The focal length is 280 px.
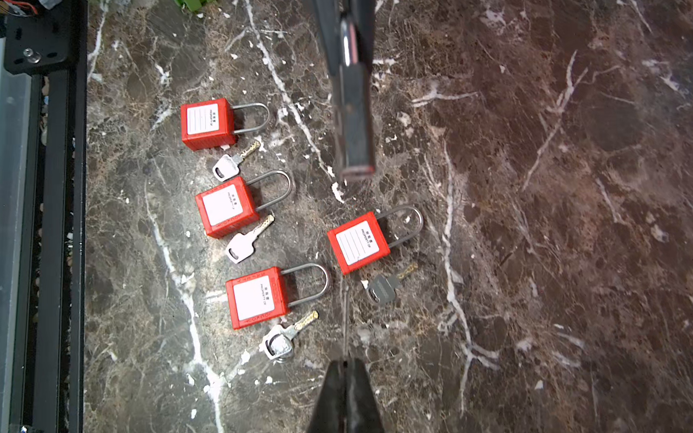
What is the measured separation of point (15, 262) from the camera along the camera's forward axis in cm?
25.4

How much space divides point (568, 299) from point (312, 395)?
0.239 metres

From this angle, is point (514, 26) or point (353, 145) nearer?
point (353, 145)

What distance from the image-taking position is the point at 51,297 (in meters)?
0.252

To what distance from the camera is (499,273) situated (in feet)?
0.846

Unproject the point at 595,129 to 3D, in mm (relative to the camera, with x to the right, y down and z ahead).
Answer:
(254, -83, 289)

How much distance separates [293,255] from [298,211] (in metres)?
0.040

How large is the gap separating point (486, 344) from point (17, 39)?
1.872 feet

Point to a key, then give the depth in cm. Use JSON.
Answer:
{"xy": [248, 241], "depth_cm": 26.4}

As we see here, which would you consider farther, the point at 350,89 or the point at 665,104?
the point at 665,104

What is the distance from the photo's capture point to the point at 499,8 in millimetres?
322

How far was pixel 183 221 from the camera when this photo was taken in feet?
0.883

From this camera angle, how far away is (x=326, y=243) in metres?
0.265

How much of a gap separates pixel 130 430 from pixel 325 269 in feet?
0.667

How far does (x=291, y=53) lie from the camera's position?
31.0 centimetres

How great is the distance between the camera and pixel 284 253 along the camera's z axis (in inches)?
10.34

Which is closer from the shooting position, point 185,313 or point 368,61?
point 368,61

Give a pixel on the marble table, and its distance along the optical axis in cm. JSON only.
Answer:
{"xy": [592, 217], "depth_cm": 26.9}

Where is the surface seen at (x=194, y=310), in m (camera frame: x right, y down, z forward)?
(-0.138, 0.080, 0.251)
